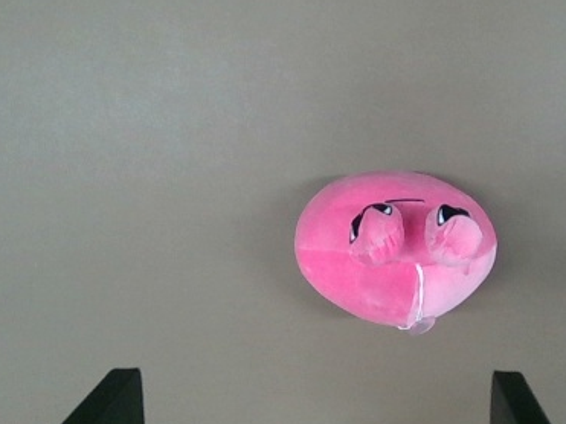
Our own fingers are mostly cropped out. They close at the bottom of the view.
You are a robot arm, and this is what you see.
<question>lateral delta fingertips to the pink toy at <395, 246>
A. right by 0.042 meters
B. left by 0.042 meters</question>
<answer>A</answer>
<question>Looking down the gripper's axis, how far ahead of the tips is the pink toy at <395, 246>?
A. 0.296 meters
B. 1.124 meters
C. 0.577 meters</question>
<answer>A</answer>
